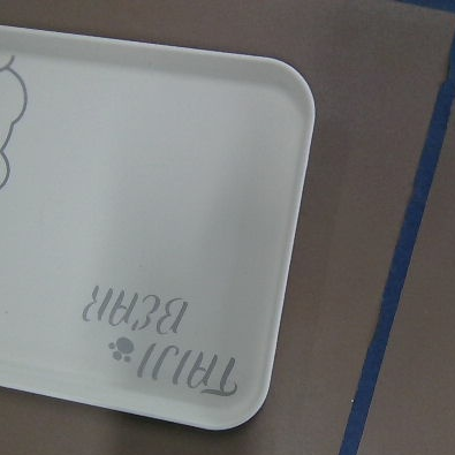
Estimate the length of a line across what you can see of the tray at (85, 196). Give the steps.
Physical span ≈ 22.3 cm
Opposite edges: (52, 395), (95, 39)
Apparent span = √((95 - 52)² + (395 - 39)²) = 359 px
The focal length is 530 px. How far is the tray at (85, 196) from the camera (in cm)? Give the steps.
Distance = focal length · physical span / apparent span = 530 · 22.3 / 359 = 32.9 cm
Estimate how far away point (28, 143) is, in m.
0.338
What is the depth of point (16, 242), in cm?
34.1
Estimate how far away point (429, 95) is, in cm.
31.0
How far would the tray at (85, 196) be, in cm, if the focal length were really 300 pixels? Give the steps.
Distance = focal length · physical span / apparent span = 300 · 22.3 / 359 = 18.6 cm
